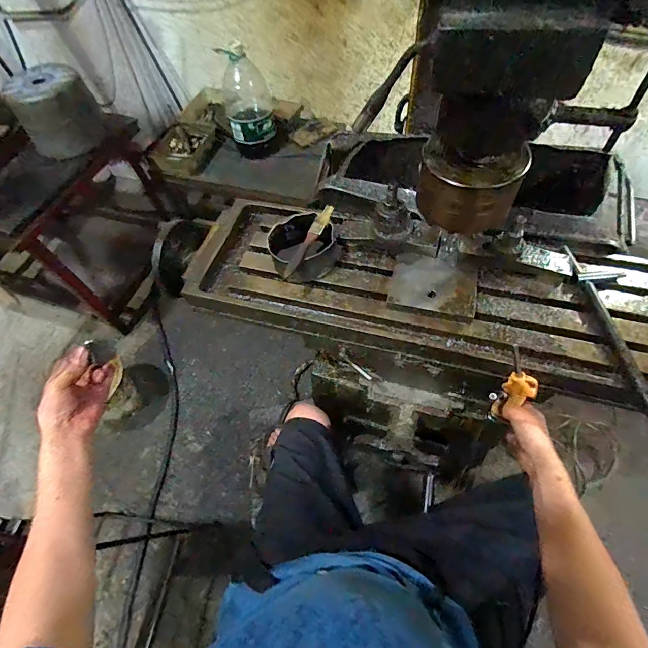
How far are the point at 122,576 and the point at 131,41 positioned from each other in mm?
2169

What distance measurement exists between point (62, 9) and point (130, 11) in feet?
0.865

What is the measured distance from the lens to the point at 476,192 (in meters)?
0.450

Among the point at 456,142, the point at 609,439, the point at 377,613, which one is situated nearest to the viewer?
the point at 377,613

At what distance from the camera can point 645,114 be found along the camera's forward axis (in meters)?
1.285

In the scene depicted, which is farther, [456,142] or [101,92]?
[101,92]

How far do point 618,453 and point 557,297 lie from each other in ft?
3.251

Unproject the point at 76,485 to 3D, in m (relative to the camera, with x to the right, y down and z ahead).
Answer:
(-0.275, 0.180, 0.407)

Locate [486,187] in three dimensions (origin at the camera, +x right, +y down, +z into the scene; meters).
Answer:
(0.196, -0.164, 0.441)

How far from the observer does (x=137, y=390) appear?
1.414 meters

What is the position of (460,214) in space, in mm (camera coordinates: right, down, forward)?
(180, -144, 480)

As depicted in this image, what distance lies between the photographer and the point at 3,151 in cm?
118.2

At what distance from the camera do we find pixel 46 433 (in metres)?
0.425

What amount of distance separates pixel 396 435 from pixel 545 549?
0.908 feet

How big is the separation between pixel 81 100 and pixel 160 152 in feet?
1.474

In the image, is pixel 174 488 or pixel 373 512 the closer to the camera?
pixel 373 512

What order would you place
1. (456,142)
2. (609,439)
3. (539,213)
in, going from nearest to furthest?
1. (456,142)
2. (539,213)
3. (609,439)

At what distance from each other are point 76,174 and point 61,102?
0.221m

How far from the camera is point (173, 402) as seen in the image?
4.758 feet

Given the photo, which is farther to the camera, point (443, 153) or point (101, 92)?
point (101, 92)

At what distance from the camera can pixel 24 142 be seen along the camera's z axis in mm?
1199

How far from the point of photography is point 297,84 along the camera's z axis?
1.669 meters

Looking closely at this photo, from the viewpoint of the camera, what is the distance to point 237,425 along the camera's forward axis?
1375 millimetres
